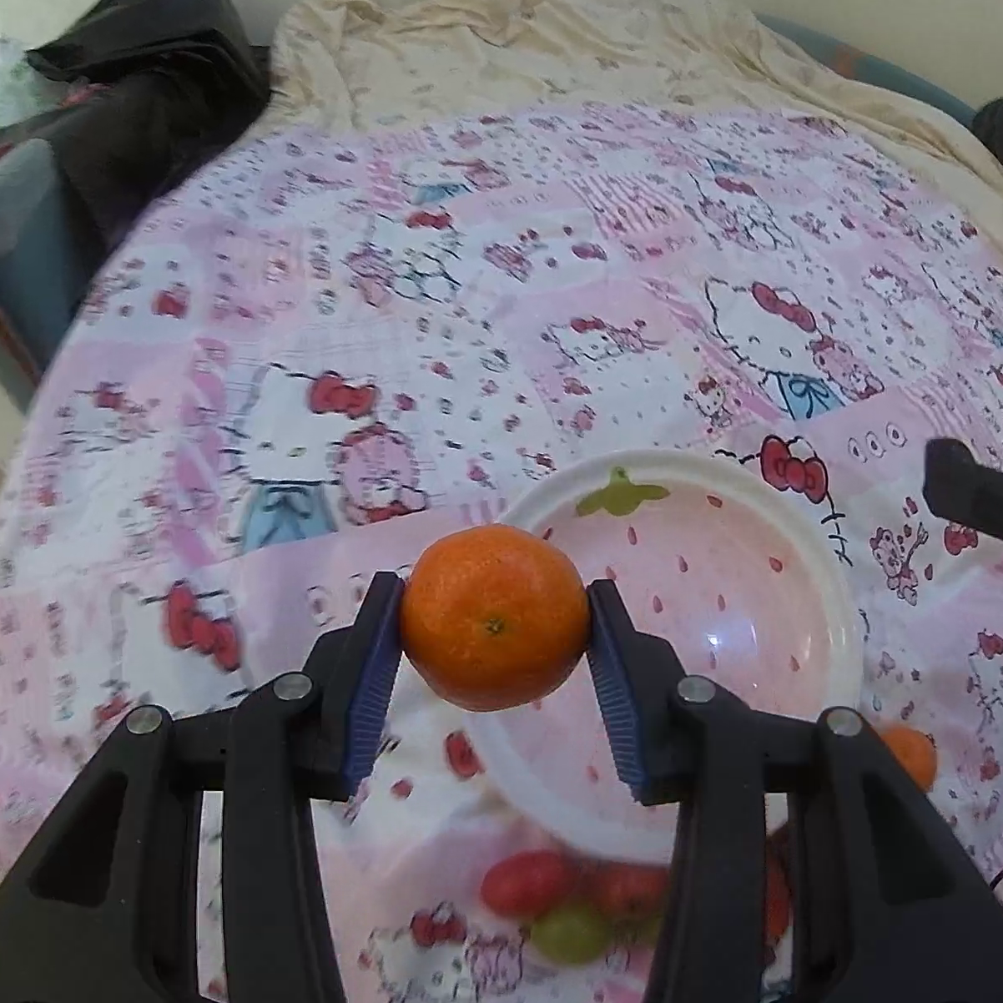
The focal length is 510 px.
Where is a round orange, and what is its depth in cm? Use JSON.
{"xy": [496, 619], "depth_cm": 9.7}
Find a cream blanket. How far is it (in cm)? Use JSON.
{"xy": [597, 36], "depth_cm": 86.1}
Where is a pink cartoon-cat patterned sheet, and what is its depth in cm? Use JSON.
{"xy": [333, 352], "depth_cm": 31.2}
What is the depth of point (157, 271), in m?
0.30
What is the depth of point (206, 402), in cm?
27.1
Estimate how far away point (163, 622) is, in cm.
19.5
